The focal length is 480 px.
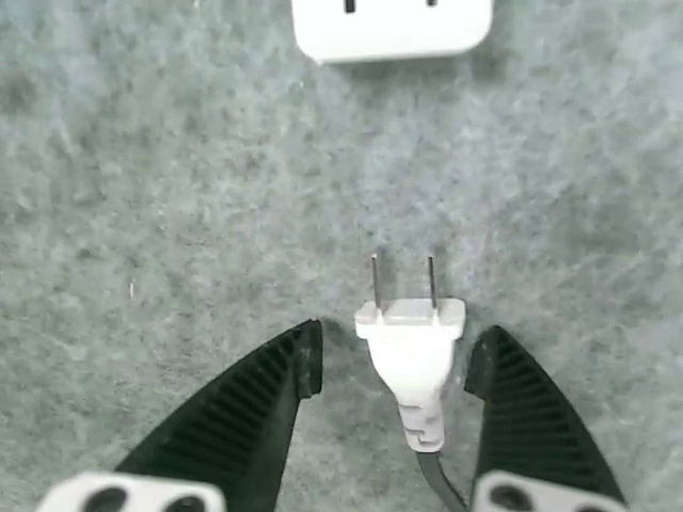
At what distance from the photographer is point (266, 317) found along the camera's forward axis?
0.410ft

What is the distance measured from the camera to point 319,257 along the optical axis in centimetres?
11.6

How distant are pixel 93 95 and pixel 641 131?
0.115m

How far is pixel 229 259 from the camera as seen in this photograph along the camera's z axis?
0.118 meters

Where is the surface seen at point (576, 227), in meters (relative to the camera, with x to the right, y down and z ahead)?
(0.050, -0.006, 0.107)

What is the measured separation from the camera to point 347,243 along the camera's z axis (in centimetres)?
11.4

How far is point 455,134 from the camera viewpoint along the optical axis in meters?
0.101

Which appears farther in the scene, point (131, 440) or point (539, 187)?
point (131, 440)

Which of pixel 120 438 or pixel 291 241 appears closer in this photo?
pixel 291 241

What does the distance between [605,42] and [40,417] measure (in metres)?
0.179

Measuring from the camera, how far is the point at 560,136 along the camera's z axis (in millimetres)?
99

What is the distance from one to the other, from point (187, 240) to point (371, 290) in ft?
0.153

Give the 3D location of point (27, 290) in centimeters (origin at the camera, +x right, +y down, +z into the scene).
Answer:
(-8.6, 0.9, 12.8)

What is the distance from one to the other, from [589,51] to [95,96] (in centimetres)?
10.1

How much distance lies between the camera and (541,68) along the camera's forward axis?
9.4 centimetres

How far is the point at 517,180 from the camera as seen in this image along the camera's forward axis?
0.341 ft
